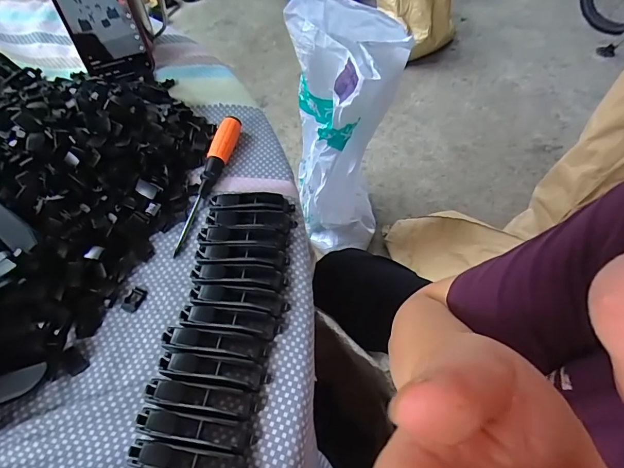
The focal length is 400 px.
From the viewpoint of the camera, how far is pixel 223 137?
39.4 centimetres

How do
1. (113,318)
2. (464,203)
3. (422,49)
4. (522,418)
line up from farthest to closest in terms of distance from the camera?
(422,49)
(464,203)
(113,318)
(522,418)

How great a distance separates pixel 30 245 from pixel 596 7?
2.77m

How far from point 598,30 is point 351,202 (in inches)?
69.78

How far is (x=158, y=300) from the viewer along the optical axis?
316 mm

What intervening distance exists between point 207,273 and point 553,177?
3.628ft

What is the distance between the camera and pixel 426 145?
1.56m

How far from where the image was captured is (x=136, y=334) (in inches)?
11.88

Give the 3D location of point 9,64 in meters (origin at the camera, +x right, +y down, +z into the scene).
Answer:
(-0.369, -0.207, 0.483)

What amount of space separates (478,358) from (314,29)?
31.34 inches

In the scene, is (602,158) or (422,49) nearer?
(602,158)

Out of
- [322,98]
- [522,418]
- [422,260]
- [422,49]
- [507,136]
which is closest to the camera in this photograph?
[522,418]

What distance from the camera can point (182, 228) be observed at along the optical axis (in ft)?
1.16

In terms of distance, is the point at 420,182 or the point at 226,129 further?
the point at 420,182

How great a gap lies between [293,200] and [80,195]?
18.3 cm

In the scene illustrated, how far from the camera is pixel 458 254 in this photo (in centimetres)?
106.7

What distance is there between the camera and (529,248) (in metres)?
0.27

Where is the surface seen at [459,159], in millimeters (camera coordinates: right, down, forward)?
(549, -277, 1472)

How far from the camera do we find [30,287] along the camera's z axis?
0.29m

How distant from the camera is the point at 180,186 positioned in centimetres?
37.4

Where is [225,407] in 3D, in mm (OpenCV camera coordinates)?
(-59, 118, 268)

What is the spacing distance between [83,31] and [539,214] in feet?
3.61

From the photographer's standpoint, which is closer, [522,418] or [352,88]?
[522,418]
